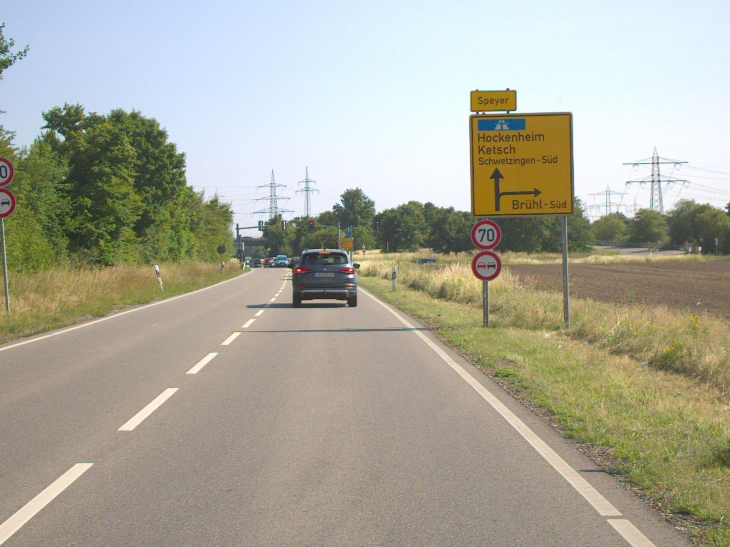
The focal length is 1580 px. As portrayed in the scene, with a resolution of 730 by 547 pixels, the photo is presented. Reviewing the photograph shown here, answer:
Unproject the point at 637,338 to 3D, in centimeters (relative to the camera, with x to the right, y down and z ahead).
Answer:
(415, 98, 2402)

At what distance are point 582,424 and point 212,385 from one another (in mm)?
5189

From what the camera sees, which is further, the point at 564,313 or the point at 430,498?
the point at 564,313

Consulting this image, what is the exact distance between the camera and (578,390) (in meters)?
16.7

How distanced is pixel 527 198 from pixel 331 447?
62.9 ft

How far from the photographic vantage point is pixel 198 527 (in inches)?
333

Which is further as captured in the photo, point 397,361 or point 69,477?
point 397,361

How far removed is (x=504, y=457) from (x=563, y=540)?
331cm

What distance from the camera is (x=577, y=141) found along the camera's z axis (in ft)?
101

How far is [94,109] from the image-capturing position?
221ft

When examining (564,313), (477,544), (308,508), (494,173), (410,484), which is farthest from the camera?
(564,313)

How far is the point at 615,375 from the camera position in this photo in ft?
61.5

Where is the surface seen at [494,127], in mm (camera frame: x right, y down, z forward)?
(2516, -2836, 30695)

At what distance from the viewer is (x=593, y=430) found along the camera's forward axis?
510 inches

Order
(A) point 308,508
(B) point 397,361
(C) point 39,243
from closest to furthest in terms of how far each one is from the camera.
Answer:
(A) point 308,508
(B) point 397,361
(C) point 39,243

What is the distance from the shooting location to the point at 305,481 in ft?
33.7

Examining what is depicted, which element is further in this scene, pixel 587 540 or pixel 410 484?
pixel 410 484

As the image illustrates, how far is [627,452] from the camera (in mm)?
11803

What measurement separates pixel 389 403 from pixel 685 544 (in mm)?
7288

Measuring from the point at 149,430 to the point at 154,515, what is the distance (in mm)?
4302

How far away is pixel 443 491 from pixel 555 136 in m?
21.4

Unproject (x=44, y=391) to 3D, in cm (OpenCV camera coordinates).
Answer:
(-341, 125, 1678)

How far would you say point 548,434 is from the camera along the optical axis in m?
12.9
